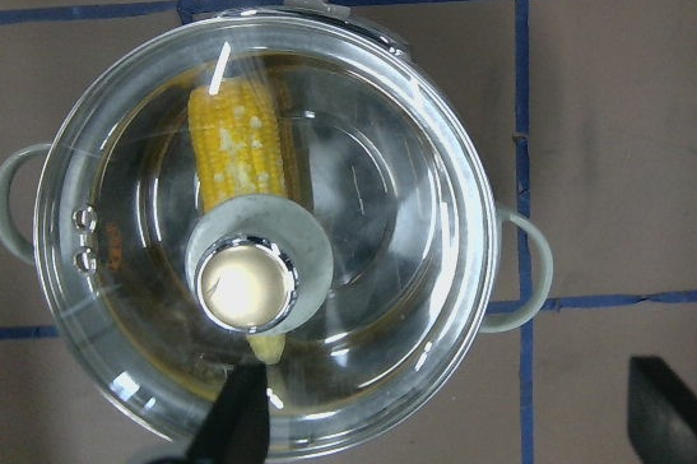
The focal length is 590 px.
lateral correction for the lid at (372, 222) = left
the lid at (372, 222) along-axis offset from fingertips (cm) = 24
